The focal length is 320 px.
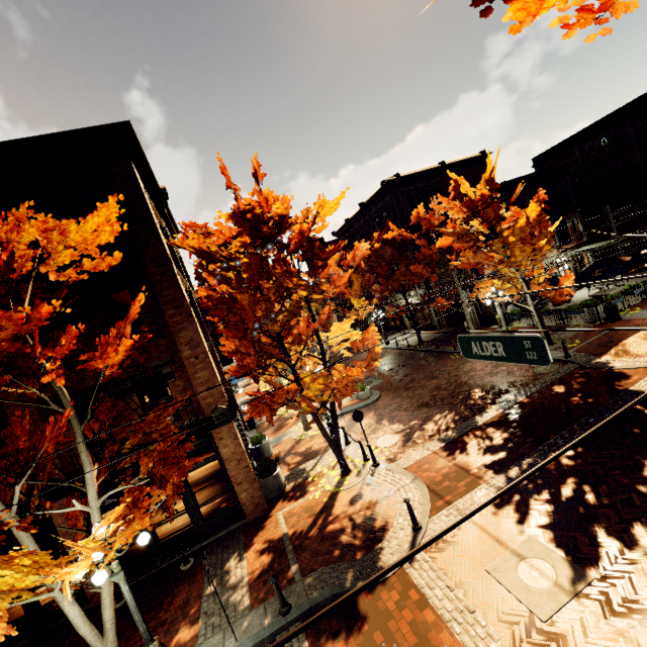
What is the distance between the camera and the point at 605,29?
2.70m

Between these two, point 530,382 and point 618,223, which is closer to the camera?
point 530,382

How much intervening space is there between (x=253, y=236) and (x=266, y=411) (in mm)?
5755

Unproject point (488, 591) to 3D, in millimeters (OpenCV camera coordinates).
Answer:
(3259, 5292, 6379)

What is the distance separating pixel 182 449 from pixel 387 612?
219 inches

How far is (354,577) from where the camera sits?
7.69 metres

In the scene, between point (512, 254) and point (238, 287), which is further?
point (512, 254)

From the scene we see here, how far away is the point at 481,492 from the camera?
8938 mm

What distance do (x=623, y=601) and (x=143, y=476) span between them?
30.1 feet

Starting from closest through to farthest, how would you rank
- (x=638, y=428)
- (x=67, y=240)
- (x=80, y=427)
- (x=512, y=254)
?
1. (x=67, y=240)
2. (x=80, y=427)
3. (x=638, y=428)
4. (x=512, y=254)

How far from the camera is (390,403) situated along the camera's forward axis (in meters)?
17.5

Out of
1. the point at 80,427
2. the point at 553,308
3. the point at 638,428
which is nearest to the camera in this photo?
the point at 80,427

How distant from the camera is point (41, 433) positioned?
7078 mm

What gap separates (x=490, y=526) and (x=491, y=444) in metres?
3.55

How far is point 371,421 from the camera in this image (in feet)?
53.2

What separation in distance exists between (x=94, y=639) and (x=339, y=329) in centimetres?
1101

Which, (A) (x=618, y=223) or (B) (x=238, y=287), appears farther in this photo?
(A) (x=618, y=223)

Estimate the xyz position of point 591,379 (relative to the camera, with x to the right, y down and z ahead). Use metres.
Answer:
(10.39, 2.17, 12.52)

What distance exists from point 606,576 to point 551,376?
9.57 metres

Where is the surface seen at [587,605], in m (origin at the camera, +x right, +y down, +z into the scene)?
(4.56, 4.86, 5.59)

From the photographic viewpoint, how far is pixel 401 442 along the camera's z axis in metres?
13.1

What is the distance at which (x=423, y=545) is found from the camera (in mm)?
1728

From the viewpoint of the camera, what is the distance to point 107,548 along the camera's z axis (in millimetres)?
6633
